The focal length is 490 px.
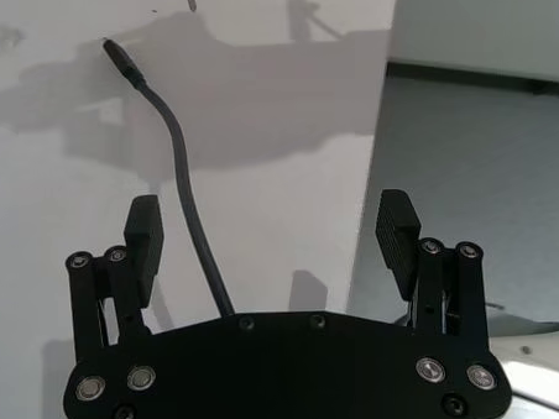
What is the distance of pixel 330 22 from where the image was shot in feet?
0.883

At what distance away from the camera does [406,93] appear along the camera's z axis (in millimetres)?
1240

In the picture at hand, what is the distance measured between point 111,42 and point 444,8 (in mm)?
875

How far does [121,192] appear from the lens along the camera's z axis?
0.724 ft

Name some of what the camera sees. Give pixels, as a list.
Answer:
- cable [176,147]

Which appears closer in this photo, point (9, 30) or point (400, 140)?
point (9, 30)

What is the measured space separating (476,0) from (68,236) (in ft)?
3.140

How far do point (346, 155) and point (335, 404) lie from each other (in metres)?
0.151

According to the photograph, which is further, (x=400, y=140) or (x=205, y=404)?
(x=400, y=140)

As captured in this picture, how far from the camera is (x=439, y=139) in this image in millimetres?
1192

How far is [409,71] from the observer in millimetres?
1267

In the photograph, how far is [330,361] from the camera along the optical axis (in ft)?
0.356

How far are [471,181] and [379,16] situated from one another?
0.962 metres

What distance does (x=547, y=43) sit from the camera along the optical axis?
100.9 centimetres

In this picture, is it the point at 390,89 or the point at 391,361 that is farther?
the point at 390,89

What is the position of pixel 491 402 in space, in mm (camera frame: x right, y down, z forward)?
(43, 39, 102)

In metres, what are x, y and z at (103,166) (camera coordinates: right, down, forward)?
(-0.083, -0.020, 0.225)

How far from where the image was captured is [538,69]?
1.084 meters
